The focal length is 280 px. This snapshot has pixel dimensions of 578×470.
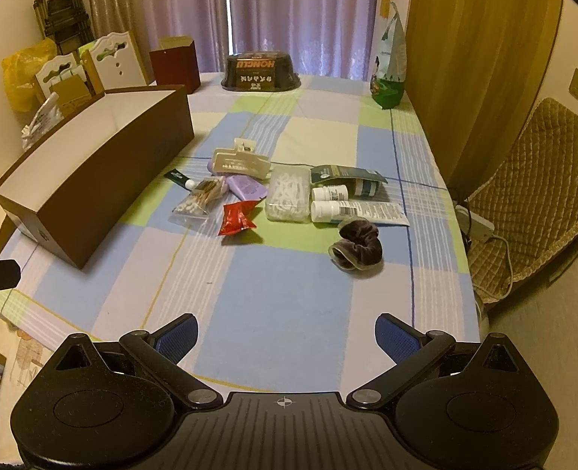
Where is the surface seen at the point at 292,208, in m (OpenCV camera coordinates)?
(0.004, -0.034, 0.362)

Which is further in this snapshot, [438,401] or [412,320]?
[412,320]

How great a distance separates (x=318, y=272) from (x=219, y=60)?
167.5 centimetres

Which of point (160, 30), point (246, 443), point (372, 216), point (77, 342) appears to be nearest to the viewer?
point (246, 443)

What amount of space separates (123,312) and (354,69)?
1.644 meters

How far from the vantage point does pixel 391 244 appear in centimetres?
35.3

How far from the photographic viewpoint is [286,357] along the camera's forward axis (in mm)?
262

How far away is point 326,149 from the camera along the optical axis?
0.488 metres

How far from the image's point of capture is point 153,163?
0.423 m

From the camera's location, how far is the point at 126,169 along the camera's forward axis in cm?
36.3

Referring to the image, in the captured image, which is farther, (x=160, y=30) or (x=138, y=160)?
(x=160, y=30)

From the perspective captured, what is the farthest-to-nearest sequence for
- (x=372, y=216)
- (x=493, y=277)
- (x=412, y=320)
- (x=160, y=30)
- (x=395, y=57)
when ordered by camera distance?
(x=160, y=30) → (x=493, y=277) → (x=395, y=57) → (x=372, y=216) → (x=412, y=320)

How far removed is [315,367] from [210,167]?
32.5 centimetres

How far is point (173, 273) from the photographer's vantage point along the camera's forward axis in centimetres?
32.0

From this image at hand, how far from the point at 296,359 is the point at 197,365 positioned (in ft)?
0.332

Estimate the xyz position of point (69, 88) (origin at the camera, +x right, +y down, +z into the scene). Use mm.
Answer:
(-1037, -718, 885)

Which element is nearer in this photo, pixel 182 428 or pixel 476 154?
pixel 182 428

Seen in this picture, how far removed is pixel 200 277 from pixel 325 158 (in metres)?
0.291

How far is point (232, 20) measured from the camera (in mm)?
1256

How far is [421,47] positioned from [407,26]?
0.075m

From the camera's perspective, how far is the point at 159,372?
0.064m

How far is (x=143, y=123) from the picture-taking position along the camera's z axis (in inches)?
14.37

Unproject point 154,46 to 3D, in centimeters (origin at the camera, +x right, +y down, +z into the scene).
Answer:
(-86.4, -124.6, 137.1)
